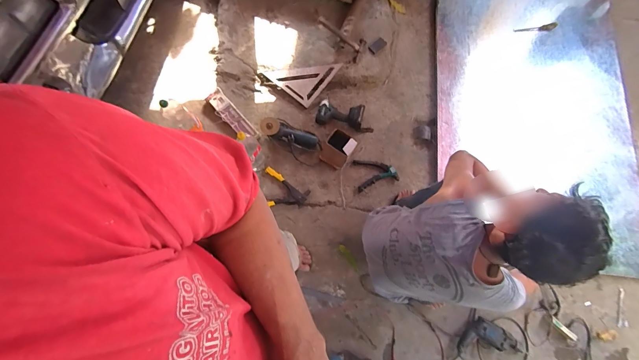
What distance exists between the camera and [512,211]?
2.579ft

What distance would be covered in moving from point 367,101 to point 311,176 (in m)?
0.577

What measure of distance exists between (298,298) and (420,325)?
129.7cm

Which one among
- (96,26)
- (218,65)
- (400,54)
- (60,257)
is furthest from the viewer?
(400,54)

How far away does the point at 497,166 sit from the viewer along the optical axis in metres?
1.620

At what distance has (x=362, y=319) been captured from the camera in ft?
4.599

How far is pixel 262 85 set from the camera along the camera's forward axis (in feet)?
5.455

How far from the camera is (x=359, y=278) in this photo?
141.8cm

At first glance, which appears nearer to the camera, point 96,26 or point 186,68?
point 96,26

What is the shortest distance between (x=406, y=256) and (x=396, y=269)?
0.064 metres

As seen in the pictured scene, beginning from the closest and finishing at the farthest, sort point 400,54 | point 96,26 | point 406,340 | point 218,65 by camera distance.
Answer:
point 96,26 → point 406,340 → point 218,65 → point 400,54

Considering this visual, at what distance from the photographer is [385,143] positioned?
1.635 m

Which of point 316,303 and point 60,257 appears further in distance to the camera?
point 316,303

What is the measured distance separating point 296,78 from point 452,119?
0.885m

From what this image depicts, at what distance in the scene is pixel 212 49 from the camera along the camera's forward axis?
1684 mm

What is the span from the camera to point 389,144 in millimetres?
1628

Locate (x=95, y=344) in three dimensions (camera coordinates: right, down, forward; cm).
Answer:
(-11.2, 8.2, 15.0)

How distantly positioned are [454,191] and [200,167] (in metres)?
0.804

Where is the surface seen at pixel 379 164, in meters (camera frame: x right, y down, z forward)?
(0.307, -0.078, 1.549)

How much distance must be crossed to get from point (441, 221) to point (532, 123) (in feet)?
4.930

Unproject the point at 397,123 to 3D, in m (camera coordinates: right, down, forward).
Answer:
(0.427, -0.305, 1.635)

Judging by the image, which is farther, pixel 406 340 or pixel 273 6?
pixel 273 6

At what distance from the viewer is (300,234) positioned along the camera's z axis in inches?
57.47
